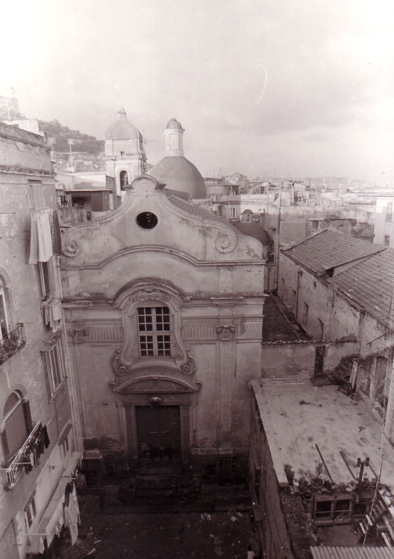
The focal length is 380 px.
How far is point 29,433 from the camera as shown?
1354 centimetres

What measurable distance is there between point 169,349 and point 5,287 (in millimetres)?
7528

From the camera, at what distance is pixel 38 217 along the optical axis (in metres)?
13.5

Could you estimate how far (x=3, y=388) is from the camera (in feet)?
38.8

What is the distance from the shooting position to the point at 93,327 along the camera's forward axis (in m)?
16.8

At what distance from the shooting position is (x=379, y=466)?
11.8 meters

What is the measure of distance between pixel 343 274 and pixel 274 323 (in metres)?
6.92

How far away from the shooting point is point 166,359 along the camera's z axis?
56.3 feet

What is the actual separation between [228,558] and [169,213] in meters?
13.7

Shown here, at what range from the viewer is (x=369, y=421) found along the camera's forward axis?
1432 cm

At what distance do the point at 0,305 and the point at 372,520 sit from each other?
1290cm

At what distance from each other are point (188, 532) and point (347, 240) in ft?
65.0

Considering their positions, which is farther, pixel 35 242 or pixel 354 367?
pixel 354 367

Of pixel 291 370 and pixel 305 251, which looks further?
pixel 305 251

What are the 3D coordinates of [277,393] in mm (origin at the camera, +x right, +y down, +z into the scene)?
(3496, 4978, 16490)

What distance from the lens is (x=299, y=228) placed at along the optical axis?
41375mm

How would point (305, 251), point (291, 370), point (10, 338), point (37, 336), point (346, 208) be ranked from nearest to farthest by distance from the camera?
point (10, 338), point (37, 336), point (291, 370), point (305, 251), point (346, 208)

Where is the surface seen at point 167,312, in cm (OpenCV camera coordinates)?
(-129, 147, 1667)

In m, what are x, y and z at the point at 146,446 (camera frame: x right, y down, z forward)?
(-2.47, 8.11, 18.35)

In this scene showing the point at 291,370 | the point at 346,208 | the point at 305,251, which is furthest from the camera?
the point at 346,208

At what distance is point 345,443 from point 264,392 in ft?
13.7

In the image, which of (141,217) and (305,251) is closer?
(141,217)

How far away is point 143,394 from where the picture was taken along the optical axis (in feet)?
56.8
